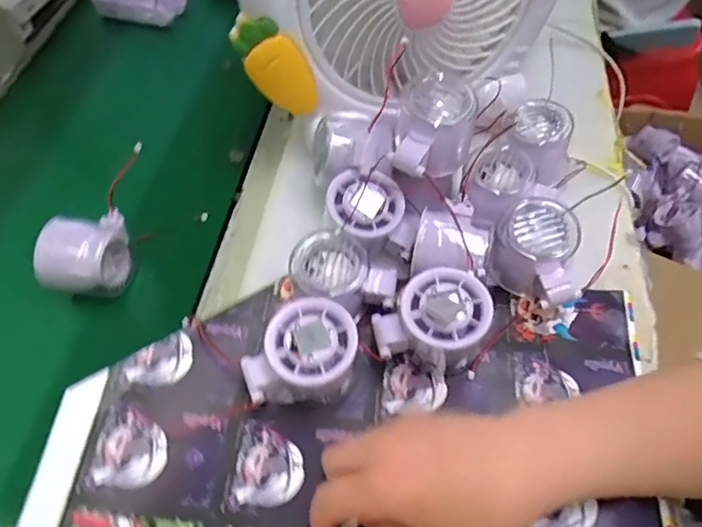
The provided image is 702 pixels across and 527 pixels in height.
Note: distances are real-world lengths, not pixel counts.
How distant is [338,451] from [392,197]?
190 millimetres

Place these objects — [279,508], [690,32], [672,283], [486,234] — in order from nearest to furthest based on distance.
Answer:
[279,508] < [486,234] < [672,283] < [690,32]

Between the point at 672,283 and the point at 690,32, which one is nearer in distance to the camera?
the point at 672,283

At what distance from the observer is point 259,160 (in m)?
0.51

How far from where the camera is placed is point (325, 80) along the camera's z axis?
440 millimetres

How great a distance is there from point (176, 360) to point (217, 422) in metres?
0.05

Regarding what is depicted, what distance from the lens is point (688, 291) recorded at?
692mm

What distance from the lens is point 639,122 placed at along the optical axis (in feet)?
3.24

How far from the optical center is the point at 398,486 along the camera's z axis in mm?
272

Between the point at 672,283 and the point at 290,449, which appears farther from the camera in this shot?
the point at 672,283

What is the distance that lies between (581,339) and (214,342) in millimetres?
268

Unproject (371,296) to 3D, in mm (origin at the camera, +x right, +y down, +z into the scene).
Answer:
(15, 24, 388)

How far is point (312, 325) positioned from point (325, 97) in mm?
203

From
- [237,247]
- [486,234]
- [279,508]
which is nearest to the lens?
[279,508]

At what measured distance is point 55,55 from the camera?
66.3 cm

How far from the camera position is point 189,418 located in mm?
367

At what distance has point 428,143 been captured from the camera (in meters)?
0.39

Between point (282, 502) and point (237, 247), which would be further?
point (237, 247)

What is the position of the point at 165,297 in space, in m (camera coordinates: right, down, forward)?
(-0.168, 0.031, 0.484)

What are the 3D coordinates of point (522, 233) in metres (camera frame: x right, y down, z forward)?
(0.125, -0.022, 0.390)

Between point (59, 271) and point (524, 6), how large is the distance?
426mm

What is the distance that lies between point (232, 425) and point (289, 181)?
0.21 metres

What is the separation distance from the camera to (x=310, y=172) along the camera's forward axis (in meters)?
0.47
